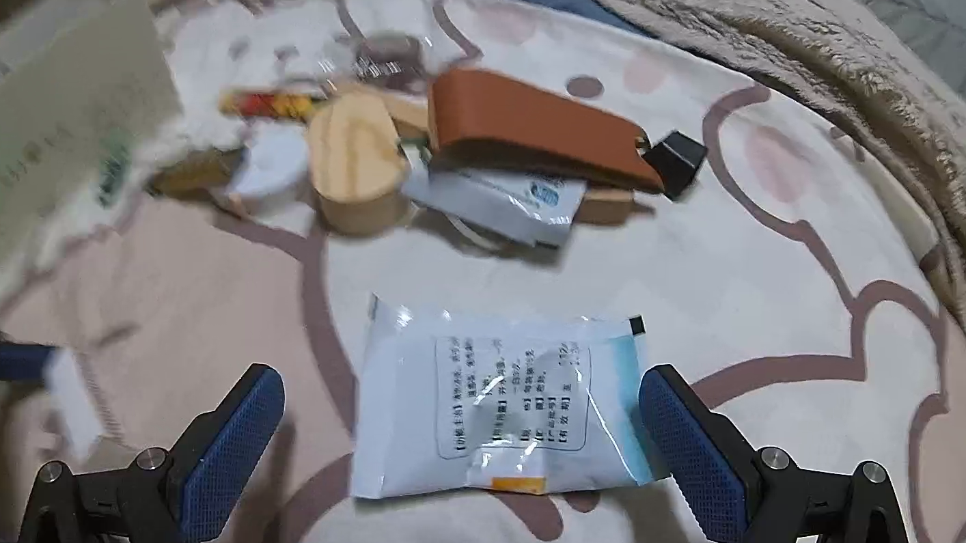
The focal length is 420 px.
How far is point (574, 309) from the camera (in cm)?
15.1
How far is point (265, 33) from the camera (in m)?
0.33
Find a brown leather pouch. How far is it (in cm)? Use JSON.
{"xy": [488, 117], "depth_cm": 15.8}
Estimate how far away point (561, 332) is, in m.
0.14
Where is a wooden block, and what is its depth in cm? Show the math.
Position in the image: (359, 170)
Edges: (311, 180), (399, 150)
Size in pixels = √((399 − 311)² + (180 − 150)²) = 93 px
Real size ≈ 4.1 cm
Depth = focal length × real size / size in pixels = 420 × 4.1 / 93 = 18.5 cm
